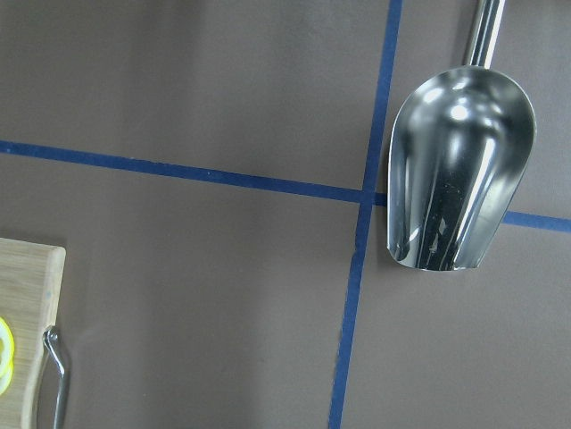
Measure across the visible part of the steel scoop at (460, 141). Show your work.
Physical size ≈ 19.3 cm
Endpoints: (417, 268), (498, 32)
Size in the image = √((498 - 417)² + (268 - 32)²) = 250 px
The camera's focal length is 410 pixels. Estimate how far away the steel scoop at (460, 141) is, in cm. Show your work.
Depth = focal length × physical size / size in the image = 410 × 19.3 / 250 = 31.7 cm
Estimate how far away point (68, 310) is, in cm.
32.9
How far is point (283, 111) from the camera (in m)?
0.33
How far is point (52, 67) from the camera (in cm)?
32.9
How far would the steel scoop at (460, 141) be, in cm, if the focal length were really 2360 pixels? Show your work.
Depth = focal length × physical size / size in the image = 2360 × 19.3 / 250 = 182.2 cm
